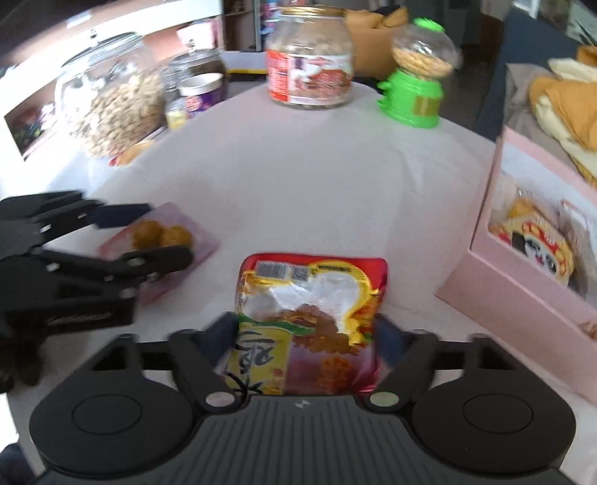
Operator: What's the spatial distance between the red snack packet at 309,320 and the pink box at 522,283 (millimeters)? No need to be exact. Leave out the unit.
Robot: 117
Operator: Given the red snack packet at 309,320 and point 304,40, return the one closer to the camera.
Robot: red snack packet at 309,320
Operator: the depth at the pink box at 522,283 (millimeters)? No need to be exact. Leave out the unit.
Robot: 115
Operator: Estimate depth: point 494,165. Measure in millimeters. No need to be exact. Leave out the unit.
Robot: 178
